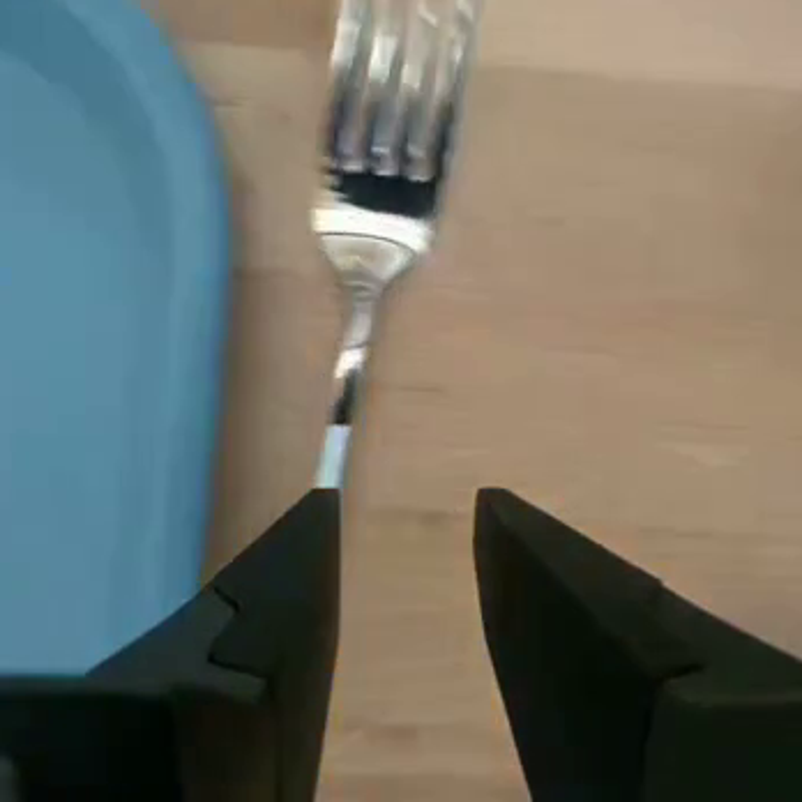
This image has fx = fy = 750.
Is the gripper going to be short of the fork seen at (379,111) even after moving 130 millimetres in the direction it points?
No
